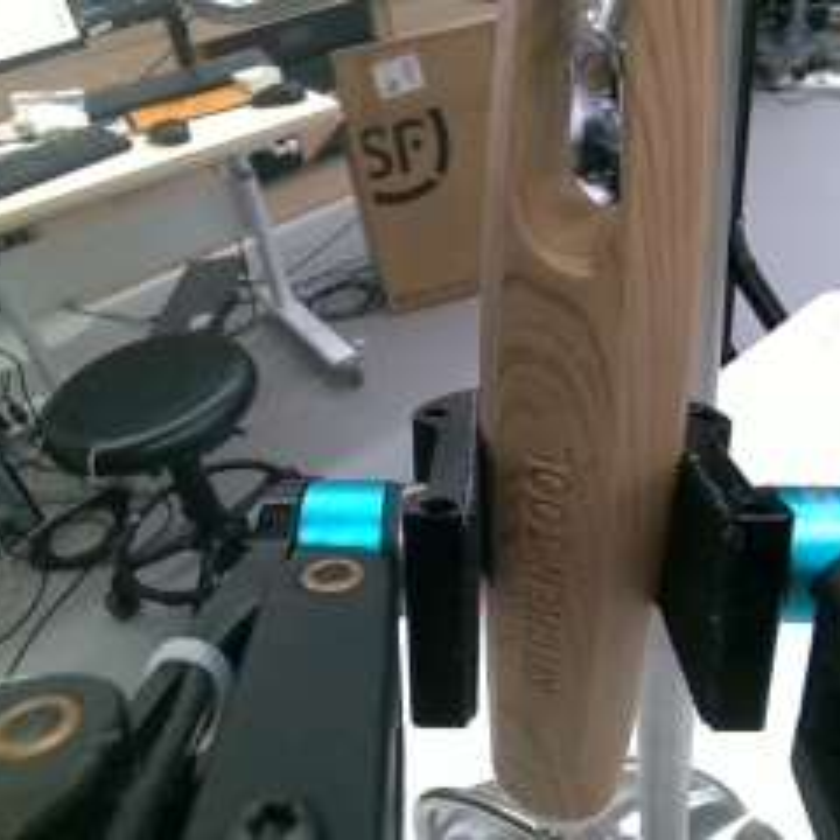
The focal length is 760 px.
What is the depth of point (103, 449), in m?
1.014
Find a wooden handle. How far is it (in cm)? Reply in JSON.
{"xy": [596, 267], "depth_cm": 8.2}
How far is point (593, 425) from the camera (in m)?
0.088
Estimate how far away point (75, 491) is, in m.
1.583
